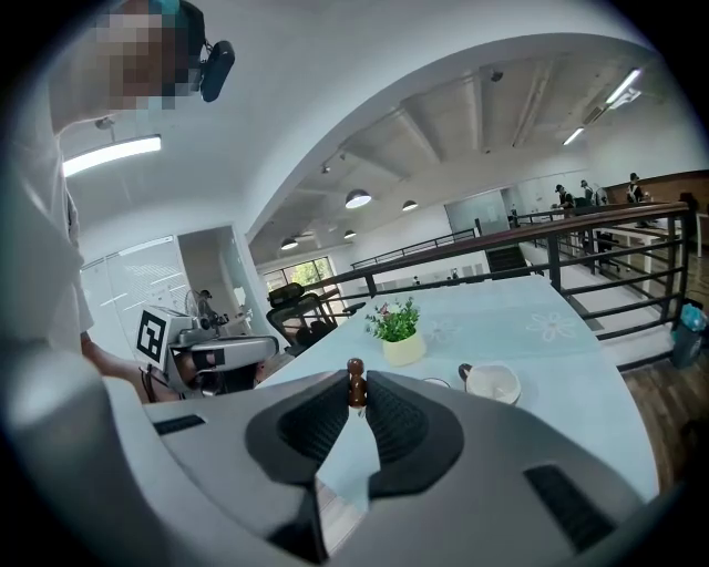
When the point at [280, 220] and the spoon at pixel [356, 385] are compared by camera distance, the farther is the point at [280, 220].
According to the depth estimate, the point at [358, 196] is 2.86 metres from the camera.
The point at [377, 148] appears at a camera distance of 3.62 metres.
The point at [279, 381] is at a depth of 0.55 metres.
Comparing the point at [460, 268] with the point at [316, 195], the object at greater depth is the point at [460, 268].
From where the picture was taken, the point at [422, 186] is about 5.52 metres away.
